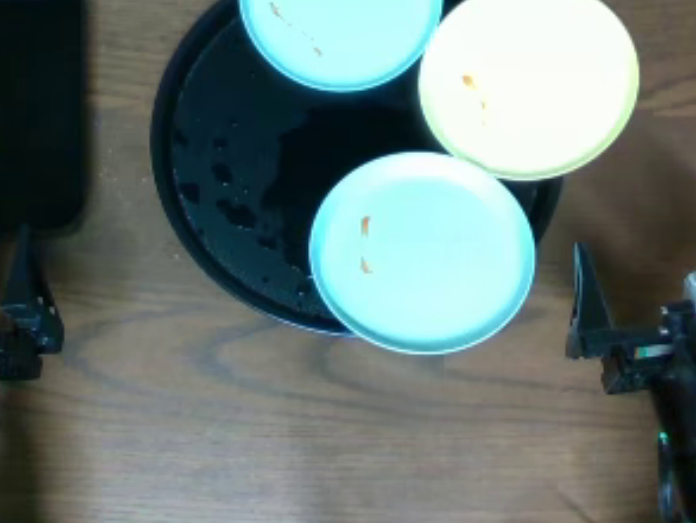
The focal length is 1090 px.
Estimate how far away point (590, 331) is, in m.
0.699
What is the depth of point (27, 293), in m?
0.697
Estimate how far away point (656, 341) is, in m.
0.692
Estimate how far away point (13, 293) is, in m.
0.699
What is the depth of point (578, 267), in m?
0.757
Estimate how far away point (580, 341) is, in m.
0.704
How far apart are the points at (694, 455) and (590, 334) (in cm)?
9.5
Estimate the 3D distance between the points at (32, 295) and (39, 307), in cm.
0.9
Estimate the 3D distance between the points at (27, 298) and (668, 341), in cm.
41.0
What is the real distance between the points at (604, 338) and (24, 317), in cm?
37.3
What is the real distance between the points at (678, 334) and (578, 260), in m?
0.087
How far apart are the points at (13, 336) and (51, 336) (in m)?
0.038
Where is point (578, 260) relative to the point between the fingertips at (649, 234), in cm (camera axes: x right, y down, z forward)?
-5.2, 1.8, -0.6
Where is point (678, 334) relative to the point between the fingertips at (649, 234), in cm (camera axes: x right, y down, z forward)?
-0.6, 6.0, -6.6
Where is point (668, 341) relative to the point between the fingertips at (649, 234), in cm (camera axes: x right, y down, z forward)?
-1.2, 6.5, -6.7
